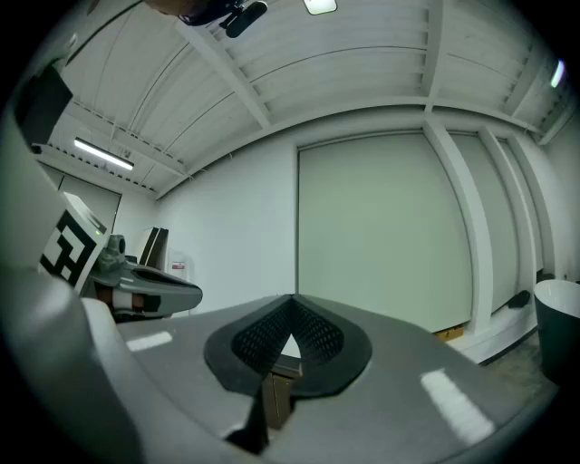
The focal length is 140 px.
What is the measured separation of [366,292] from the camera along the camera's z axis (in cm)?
97.7

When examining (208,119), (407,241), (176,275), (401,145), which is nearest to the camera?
(407,241)

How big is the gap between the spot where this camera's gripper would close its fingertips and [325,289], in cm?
113.7

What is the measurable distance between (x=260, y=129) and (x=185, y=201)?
5.893 feet

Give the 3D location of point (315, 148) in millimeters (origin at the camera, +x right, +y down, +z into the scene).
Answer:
(245, -936, 1426)

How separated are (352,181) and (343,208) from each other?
11.39 inches

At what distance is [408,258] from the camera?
0.90m

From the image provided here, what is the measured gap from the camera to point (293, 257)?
43.72 inches

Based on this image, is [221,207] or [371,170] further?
[221,207]

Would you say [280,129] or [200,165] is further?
[200,165]

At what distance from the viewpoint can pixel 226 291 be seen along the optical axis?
1285mm

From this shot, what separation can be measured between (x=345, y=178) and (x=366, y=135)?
1.985 ft

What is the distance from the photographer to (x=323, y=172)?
1.33 metres

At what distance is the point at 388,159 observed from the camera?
1099 millimetres

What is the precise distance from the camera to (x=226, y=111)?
1193mm

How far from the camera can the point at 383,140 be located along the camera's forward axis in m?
1.15

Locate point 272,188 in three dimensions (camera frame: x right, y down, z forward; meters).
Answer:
(-0.226, -0.416, 1.334)

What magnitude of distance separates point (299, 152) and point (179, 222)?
7.303 ft

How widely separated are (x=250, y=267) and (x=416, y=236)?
1501mm

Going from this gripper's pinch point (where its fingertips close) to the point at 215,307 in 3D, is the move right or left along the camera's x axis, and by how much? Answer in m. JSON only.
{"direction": "left", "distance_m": 0.903}

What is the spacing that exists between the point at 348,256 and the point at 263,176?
3.898 feet

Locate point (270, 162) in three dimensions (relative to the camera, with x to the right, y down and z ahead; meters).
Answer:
(-0.271, -0.746, 1.423)

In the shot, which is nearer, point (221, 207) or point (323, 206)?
point (323, 206)

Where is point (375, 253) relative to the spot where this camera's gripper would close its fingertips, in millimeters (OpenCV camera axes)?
(674, 147, 906)

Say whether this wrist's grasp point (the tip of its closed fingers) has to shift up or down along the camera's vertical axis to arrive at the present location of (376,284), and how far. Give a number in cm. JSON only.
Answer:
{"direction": "down", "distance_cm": 39.5}

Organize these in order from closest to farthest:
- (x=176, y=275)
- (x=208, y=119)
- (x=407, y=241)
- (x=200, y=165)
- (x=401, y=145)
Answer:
(x=407, y=241) < (x=401, y=145) < (x=208, y=119) < (x=176, y=275) < (x=200, y=165)

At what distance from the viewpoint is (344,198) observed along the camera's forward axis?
1199mm
